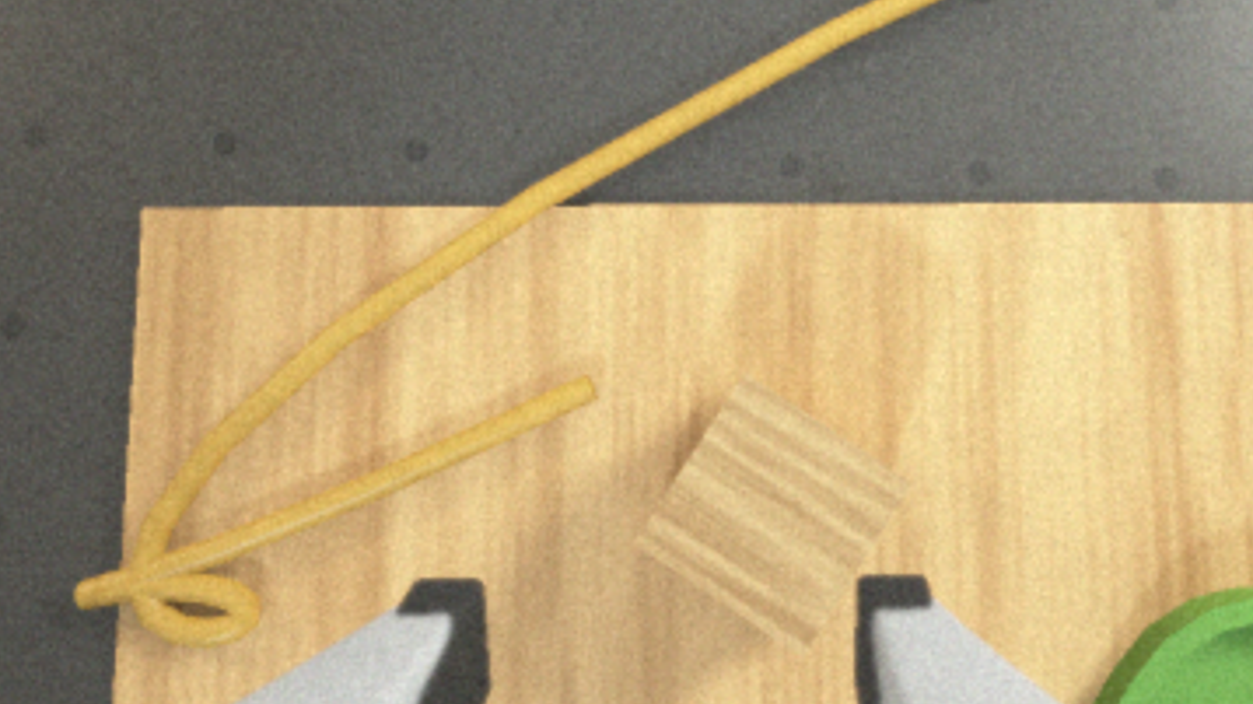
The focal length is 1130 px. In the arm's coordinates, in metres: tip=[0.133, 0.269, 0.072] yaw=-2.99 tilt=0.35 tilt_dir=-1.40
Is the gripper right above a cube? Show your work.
Cube: pixel (775, 513)
Where the gripper would land: (724, 519)
Error right in the image ≈ 0.010 m
Error up in the image ≈ 0.001 m
Image right, in the arm's axes = (cos(yaw), sin(yaw)) = (cos(-2.99), sin(-2.99)) = (-0.989, -0.151)
Image up, in the arm's axes = (-sin(yaw), cos(yaw)) = (0.151, -0.989)
Move = error right × image right + error up × image up = 0.010 × (-0.989, -0.151) + 0.001 × (0.151, -0.989) = (-0.010, -0.002) m
Goal = tip + move = (0.133, 0.269) + (-0.010, -0.002) = (0.123, 0.267) m
Distance to move = √((-0.010)² + (-0.002)²) = 0.010 m
Lined up (within 0.02 m)? 0.010 < 0.02, so yes
